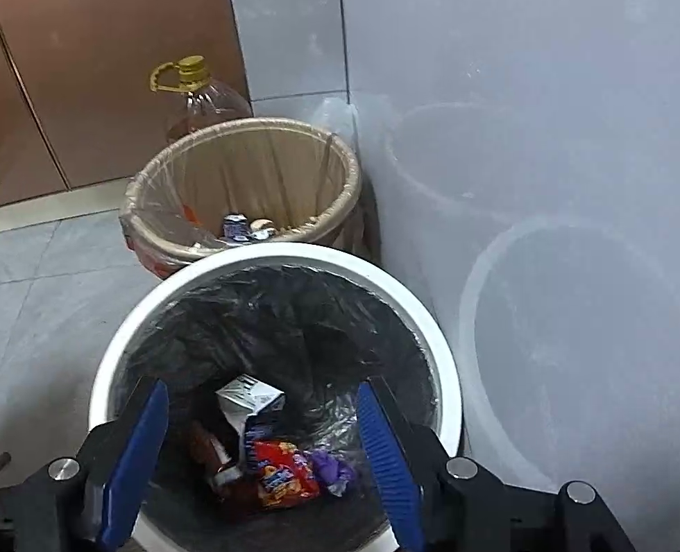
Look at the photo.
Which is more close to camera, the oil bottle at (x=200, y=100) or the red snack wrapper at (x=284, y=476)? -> red snack wrapper
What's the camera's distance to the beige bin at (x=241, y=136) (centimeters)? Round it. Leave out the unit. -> 57
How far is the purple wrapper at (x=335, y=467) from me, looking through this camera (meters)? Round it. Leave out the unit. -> 0.38
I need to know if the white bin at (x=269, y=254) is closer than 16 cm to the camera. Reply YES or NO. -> NO
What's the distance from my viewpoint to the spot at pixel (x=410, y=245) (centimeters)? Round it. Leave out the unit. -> 38
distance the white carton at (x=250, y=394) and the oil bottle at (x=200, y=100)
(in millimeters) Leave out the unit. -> 489
